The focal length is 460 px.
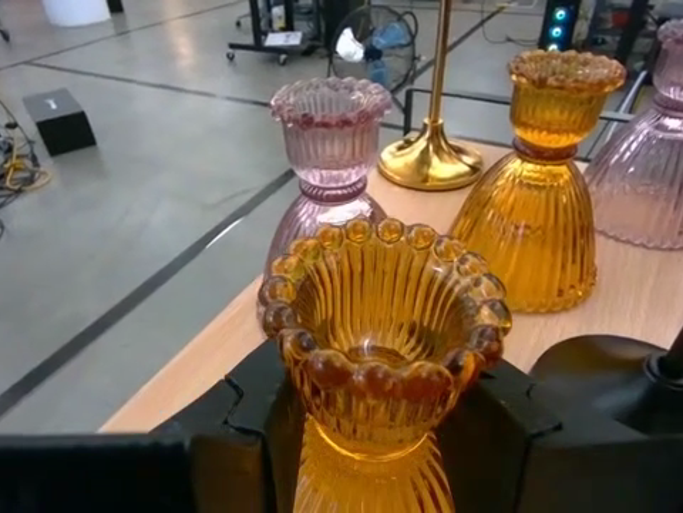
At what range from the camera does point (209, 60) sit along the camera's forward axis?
3939mm

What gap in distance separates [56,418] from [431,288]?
60.32 inches

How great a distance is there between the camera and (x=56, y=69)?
387.4cm

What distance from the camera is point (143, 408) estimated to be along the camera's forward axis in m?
0.160

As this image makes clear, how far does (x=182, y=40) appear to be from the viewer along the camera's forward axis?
4.419 metres

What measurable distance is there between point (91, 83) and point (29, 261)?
233.9cm

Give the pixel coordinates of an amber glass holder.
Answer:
[545, 201]

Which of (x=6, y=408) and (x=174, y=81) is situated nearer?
(x=6, y=408)

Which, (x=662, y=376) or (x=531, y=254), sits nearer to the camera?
(x=662, y=376)

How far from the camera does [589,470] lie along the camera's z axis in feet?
0.161

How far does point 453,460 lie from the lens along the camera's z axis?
0.279ft

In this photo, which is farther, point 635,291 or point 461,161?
point 461,161

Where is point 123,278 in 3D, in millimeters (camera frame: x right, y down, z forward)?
(-858, 87, 1768)

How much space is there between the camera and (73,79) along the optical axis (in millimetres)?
3657

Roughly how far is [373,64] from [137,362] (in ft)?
7.632

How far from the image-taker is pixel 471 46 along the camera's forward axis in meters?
4.074

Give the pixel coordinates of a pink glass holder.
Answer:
(326, 158)

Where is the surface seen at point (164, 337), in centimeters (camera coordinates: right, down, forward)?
(-59.8, 27.1, 152.3)

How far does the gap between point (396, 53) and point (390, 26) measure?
0.169m
